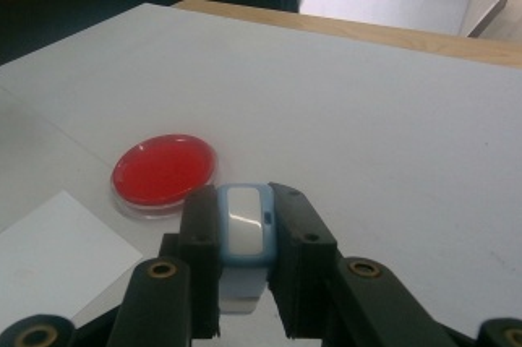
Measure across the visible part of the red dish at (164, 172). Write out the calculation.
Physical size ≈ 7.7 cm
Edge pixels: (123, 204), (202, 139)
Size in pixels = √((202 - 123)² + (204 - 139)²) = 102 px
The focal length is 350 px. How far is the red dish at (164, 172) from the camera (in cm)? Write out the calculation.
Depth = focal length × physical size / size in pixels = 350 × 7.7 / 102 = 26.4 cm
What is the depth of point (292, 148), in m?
0.272
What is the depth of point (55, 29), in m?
1.143
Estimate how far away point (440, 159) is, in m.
0.238
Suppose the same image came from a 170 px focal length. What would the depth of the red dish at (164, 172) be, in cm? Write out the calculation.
Depth = focal length × physical size / size in pixels = 170 × 7.7 / 102 = 12.8 cm
